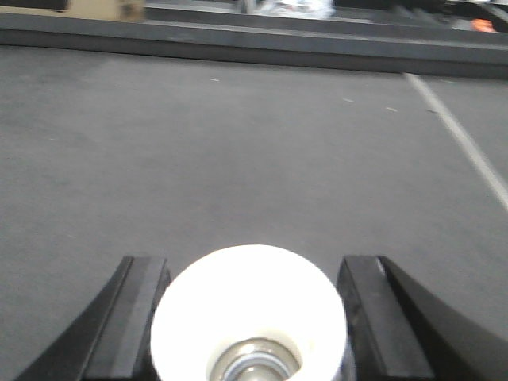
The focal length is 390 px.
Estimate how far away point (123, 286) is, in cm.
10.0
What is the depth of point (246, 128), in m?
0.756
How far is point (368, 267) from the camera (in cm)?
10.8
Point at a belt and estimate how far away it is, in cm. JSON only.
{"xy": [237, 143], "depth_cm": 71.1}
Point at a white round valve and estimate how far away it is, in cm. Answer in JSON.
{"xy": [247, 313], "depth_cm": 12.2}
